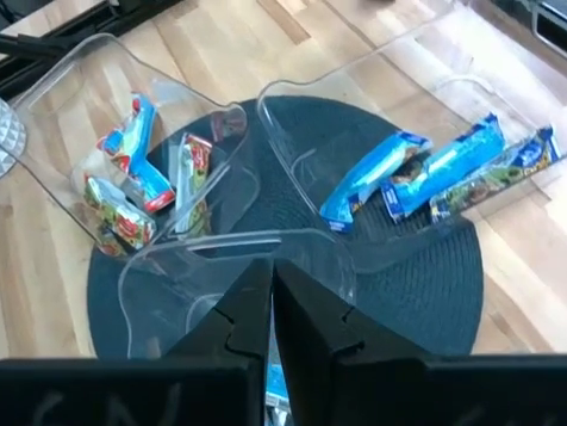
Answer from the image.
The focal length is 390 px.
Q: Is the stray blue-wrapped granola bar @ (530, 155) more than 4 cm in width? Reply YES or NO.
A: NO.
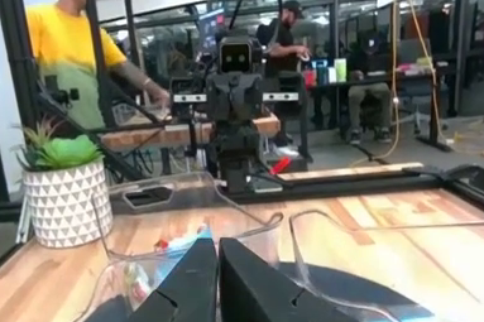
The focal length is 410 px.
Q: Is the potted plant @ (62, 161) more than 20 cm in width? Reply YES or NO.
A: NO.
